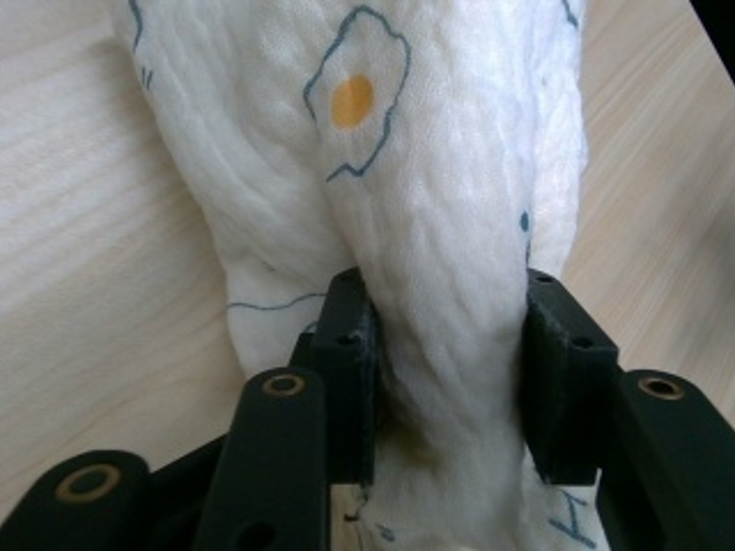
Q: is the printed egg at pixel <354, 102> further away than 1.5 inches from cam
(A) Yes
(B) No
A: A
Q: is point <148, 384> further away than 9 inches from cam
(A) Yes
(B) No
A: B
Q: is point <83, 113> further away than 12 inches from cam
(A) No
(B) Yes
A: A
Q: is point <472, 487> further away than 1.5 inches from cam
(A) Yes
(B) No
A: A
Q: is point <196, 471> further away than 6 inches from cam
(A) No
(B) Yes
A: A
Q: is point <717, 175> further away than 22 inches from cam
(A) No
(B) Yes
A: A
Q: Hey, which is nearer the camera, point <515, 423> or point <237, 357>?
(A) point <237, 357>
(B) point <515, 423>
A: B
